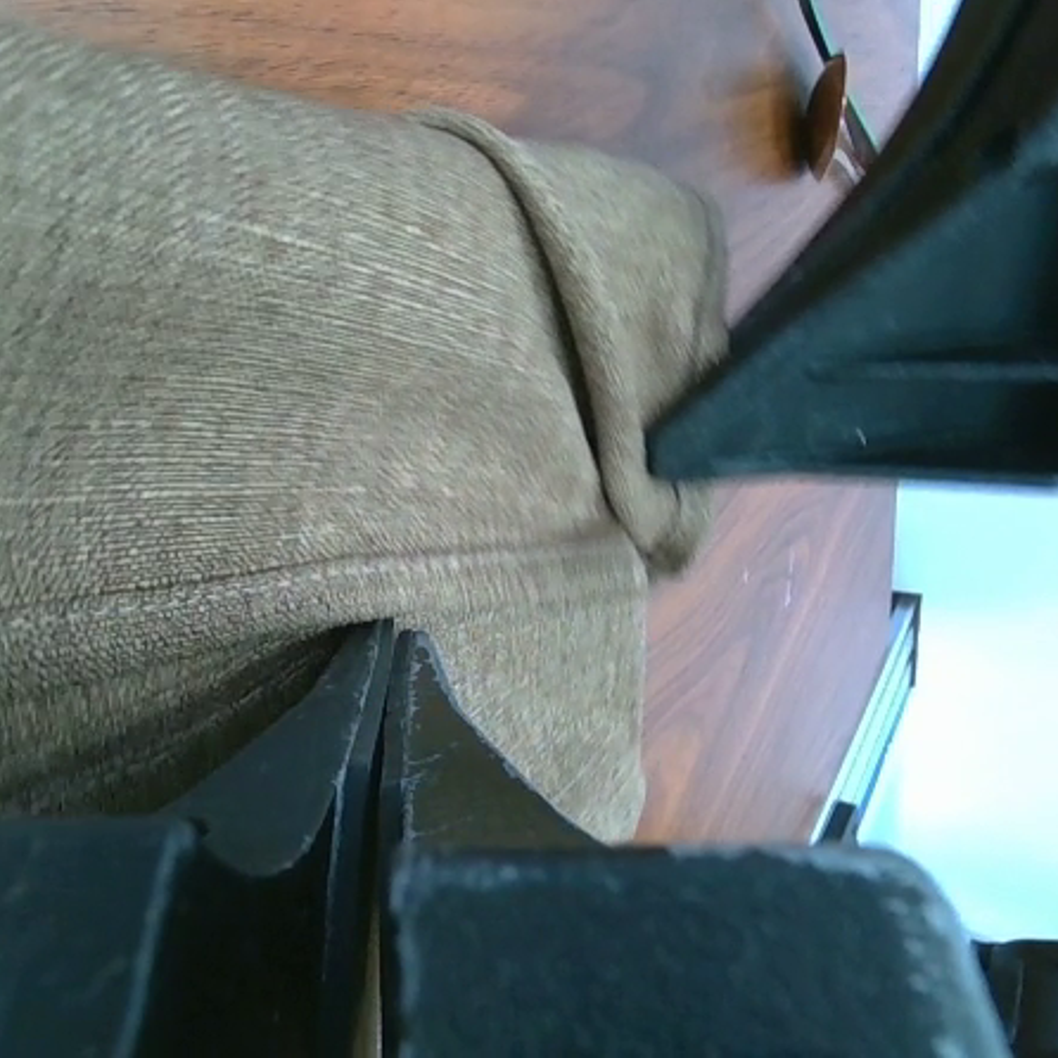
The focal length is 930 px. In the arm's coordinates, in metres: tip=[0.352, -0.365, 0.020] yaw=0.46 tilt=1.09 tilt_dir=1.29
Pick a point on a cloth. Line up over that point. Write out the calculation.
Cloth: pixel (105, 375)
Spot straight below the gripper: (393, 648)
Gap right in the picture ≈ -0.052 m
Gap up in the picture ≈ 0.042 m
Picture right, in the arm's axes = (cos(yaw), sin(yaw)) = (cos(0.46), sin(0.46)) = (0.896, 0.444)
Picture up, in the arm's axes = (-sin(yaw), cos(yaw)) = (-0.444, 0.896)
Move = gap right × picture right + gap up × picture up = -0.052 × (0.896, 0.444) + 0.042 × (-0.444, 0.896) = (-0.065, 0.015) m
Target = tip + move = (0.352, -0.365) + (-0.065, 0.015) = (0.287, -0.350) m
Distance to move = √((-0.065)² + 0.015²) = 0.067 m
Lined up before moving (within 0.02 m)? 0.067 ≥ 0.02, so no
